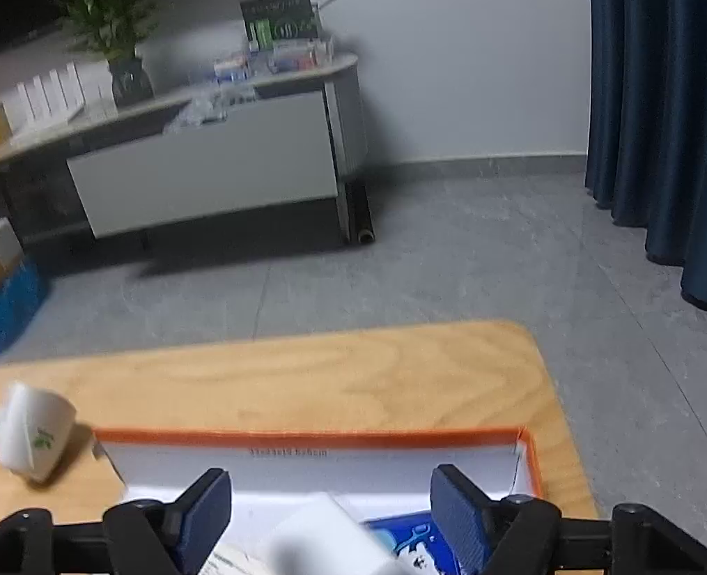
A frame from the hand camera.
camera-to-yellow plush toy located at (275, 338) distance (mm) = no yellow plush toy in view
depth to the wooden table located at (326, 373) (mm) = 346
